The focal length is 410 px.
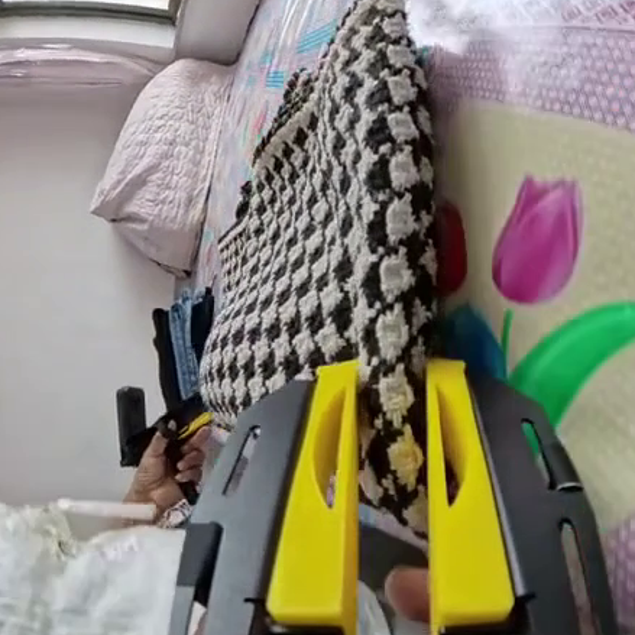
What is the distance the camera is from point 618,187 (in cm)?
11.1

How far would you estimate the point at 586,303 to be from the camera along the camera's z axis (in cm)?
11.9

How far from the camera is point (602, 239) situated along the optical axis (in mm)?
116

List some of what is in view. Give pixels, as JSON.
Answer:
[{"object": "jacket", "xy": [326, 206]}, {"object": "pillow", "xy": [158, 178]}]

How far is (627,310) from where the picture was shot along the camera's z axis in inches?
4.16

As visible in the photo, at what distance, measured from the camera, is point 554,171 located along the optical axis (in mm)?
136
